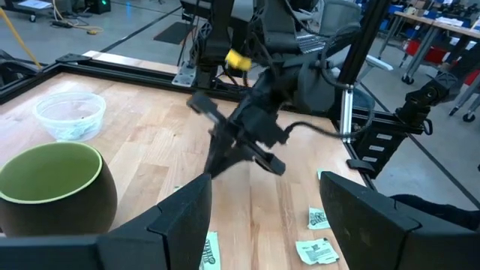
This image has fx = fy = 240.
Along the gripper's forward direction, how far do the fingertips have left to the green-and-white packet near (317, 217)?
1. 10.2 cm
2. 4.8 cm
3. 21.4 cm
3
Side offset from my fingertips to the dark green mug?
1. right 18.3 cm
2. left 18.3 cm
2
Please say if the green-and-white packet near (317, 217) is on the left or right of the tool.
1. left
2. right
2
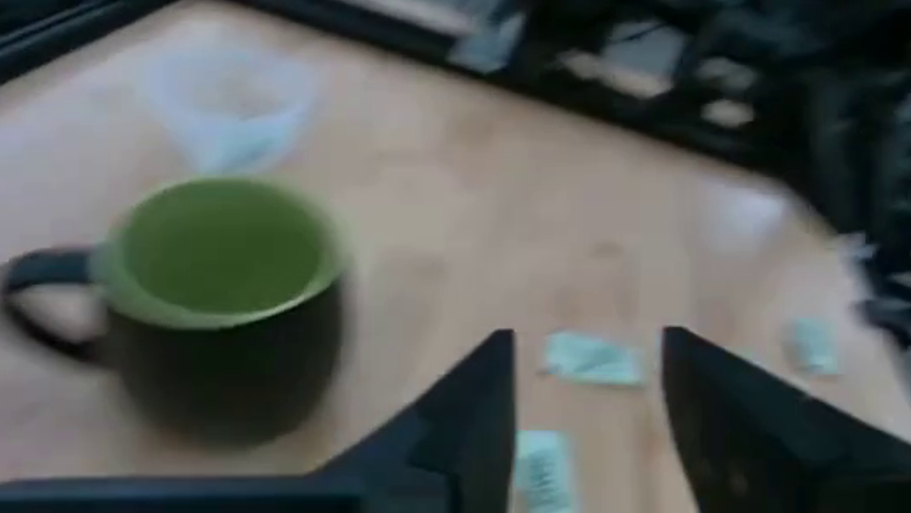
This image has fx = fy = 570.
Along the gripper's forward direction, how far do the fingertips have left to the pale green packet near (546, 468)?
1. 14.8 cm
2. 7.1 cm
1
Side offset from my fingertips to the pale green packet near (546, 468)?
left 0.3 cm
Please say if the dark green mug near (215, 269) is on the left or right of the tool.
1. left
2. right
1
